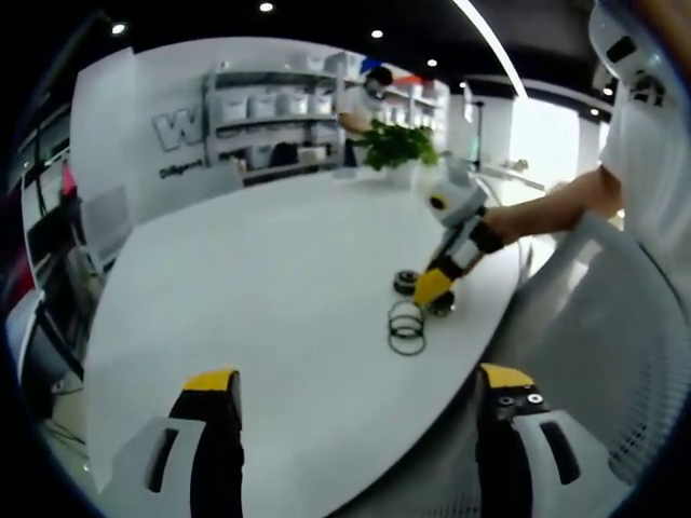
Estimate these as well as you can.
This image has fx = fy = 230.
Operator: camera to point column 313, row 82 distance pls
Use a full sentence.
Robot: The photo places point column 313, row 82 at a depth of 2.10 m.
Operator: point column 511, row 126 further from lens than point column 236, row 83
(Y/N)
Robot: Y
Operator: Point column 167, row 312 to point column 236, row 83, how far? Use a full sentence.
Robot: The distance from point column 167, row 312 to point column 236, row 83 is 2.62 m.
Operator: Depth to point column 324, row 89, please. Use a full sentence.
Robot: In this image, the depth of point column 324, row 89 is roughly 2.40 m.
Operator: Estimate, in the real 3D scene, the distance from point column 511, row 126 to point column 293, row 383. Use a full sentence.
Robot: The straight-line distance between point column 511, row 126 and point column 293, row 383 is 5.65 m.
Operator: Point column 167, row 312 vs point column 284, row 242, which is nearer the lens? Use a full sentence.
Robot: Of the two, point column 167, row 312 and point column 284, row 242, the one nearest the camera is point column 167, row 312.
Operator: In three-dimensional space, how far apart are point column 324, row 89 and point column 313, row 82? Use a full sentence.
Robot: The segment joining point column 324, row 89 and point column 313, row 82 has a length of 0.35 m.
